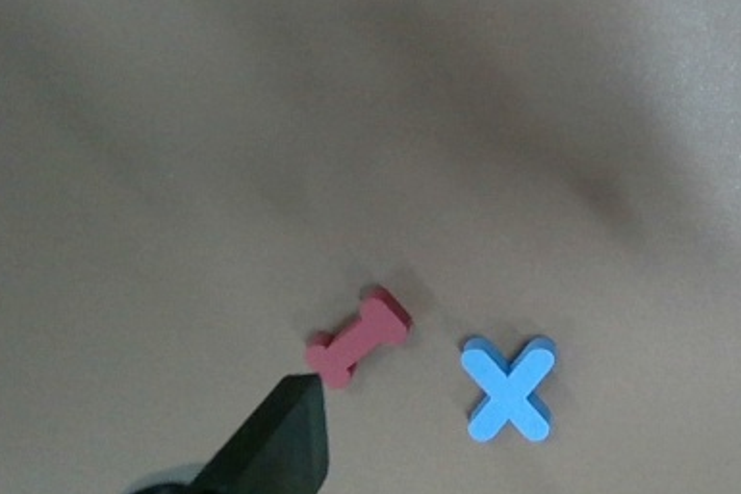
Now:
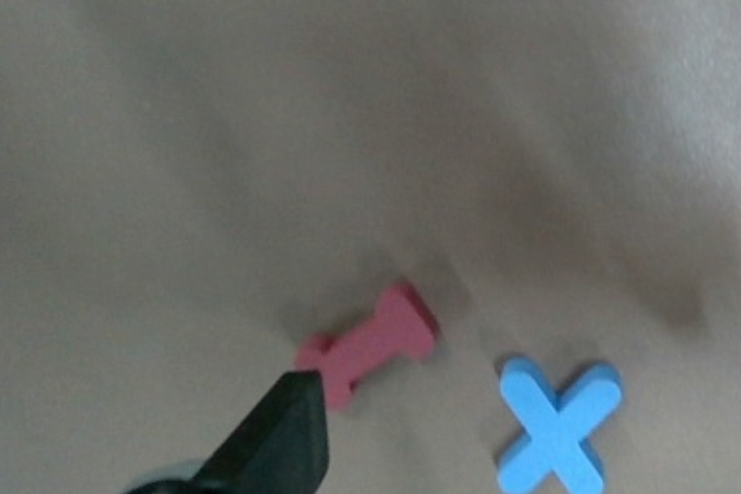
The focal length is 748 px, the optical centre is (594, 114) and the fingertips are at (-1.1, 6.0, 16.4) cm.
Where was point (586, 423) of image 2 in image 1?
[531, 382]
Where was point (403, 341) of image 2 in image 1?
[384, 333]
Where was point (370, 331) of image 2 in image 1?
[358, 328]
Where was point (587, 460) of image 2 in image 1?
[535, 410]
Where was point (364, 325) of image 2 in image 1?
[353, 325]
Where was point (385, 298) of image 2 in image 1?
[367, 303]
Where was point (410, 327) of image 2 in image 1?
[389, 323]
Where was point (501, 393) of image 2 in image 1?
[463, 365]
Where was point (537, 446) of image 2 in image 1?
[495, 404]
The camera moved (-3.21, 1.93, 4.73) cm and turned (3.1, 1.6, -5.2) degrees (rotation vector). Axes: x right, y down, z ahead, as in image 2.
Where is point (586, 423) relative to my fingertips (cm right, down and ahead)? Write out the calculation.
In image 1: (531, 382)
Lens distortion: small
With the camera's turn undone = (531, 382) rotated by (-3.1, -1.6, 5.2) degrees = (482, 422)
Disparity in x = 482 − 586 = -104 px
Pixels from centre = 482 − 594 = -112 px
Depth = (focal length × move right − pixels from centre × move ahead) ÷ disparity = (748 × (-3.21) − (-112) × 4.73) ÷ (-104) = (-2401.08 − (-529.76)) ÷ (-104) = -1871.32 ÷ (-104) = 18.0 cm
Right of the camera = (x − centre x) × depth ÷ focal length = (586 − 594) × 18.0 ÷ 748 = -0.2 cm
Down from the camera = (y − centre y) × depth ÷ focal length = (423 − 114) × 18.0 ÷ 748 = 7.4 cm
Offset = (right, down, depth) − fingertips = (-0.2, 7.4, 18.0) − (-1.1, 6.0, 16.4) = (0.9, 1.4, 1.6) cm
Between the fingers? maybe
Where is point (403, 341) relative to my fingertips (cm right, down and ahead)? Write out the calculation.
In image 1: (384, 333)
Lens distortion: small
With the camera's turn undone = (384, 333) rotated by (-3.1, -1.6, 5.2) degrees = (336, 358)
Disparity in x = 336 − 403 = -67 px
Pixels from centre = 336 − 594 = -258 px
Depth = (focal length × move right − pixels from centre × move ahead) ÷ disparity = (748 × (-3.21) − (-258) × 4.73) ÷ (-67) = (-2401.08 − (-1220.34)) ÷ (-67) = -1180.74 ÷ (-67) = 17.6 cm
Right of the camera = (x − centre x) × depth ÷ focal length = (403 − 594) × 17.6 ÷ 748 = -4.5 cm
Down from the camera = (y − centre y) × depth ÷ focal length = (341 − 114) × 17.6 ÷ 748 = 5.3 cm
Offset = (right, down, depth) − fingertips = (-4.5, 5.3, 17.6) − (-1.1, 6.0, 16.4) = (-3.4, -0.7, 1.2) cm
Between the fingers? maybe
